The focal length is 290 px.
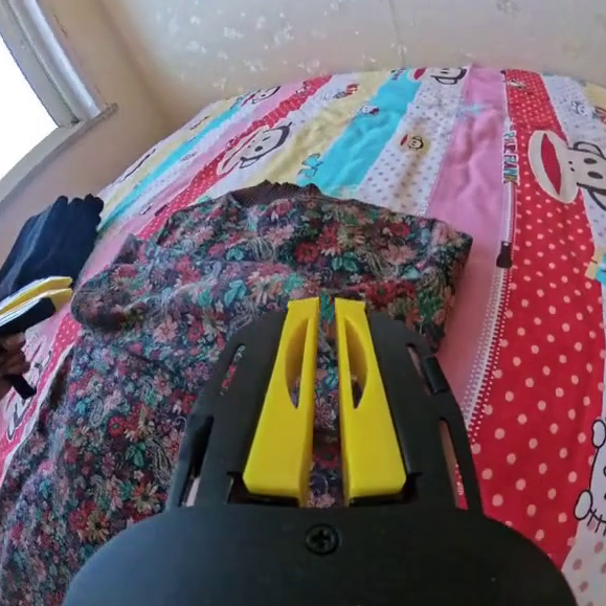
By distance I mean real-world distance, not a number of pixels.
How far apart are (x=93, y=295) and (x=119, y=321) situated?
81mm

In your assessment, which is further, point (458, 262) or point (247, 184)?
point (247, 184)

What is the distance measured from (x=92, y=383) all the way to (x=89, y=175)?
4.304ft

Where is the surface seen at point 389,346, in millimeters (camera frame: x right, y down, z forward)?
(28, 14, 91)

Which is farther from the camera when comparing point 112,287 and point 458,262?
point 112,287

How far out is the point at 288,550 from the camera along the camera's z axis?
4.1 centimetres

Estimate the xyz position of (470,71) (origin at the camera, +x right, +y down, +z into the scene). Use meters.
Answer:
(0.440, -0.637, 0.568)

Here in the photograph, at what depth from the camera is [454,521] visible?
0.138 ft

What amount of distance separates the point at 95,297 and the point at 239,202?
25.6 centimetres

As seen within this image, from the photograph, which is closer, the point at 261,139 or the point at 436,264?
the point at 436,264

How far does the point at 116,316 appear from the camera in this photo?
34.6 cm

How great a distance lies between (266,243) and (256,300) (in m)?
0.096

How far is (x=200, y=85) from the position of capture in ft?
3.567

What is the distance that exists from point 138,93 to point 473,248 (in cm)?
170.2

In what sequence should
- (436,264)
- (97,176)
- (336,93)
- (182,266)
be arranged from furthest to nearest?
1. (97,176)
2. (336,93)
3. (182,266)
4. (436,264)

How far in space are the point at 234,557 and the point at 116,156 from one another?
1669mm

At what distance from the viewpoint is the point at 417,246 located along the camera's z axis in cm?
29.1

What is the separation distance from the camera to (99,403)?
30.5 cm

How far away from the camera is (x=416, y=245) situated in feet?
0.956

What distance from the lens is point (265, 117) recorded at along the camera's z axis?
0.733 metres

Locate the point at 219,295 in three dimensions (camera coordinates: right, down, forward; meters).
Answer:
(-0.086, -0.008, 0.293)

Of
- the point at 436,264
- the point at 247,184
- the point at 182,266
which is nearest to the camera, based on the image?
the point at 436,264

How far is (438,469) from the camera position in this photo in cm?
5.7
